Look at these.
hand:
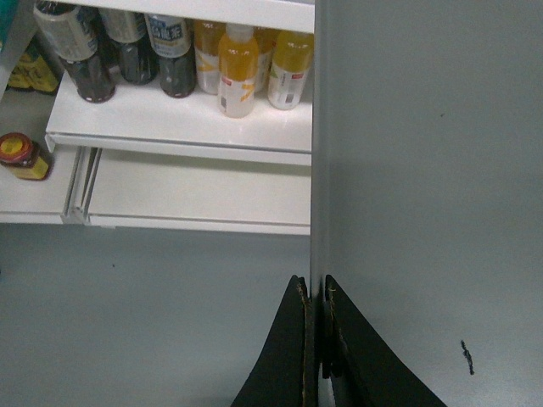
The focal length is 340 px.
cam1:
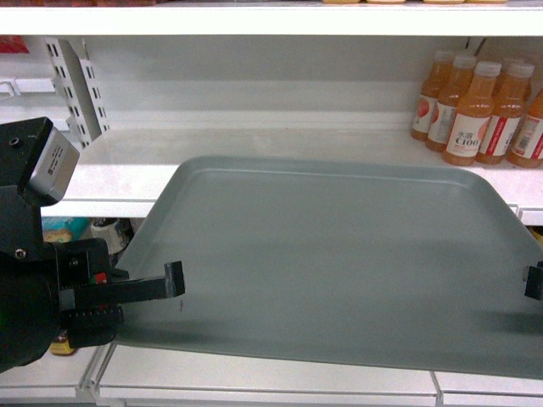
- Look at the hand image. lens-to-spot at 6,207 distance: 77.2 centimetres
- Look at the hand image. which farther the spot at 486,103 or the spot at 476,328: the spot at 486,103
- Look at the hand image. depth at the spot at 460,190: 12.0 centimetres
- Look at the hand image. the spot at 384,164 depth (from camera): 12.4 centimetres
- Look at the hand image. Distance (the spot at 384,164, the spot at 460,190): 2.8 centimetres
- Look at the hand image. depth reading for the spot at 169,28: 50.8 centimetres
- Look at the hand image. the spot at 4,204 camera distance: 77.4 centimetres
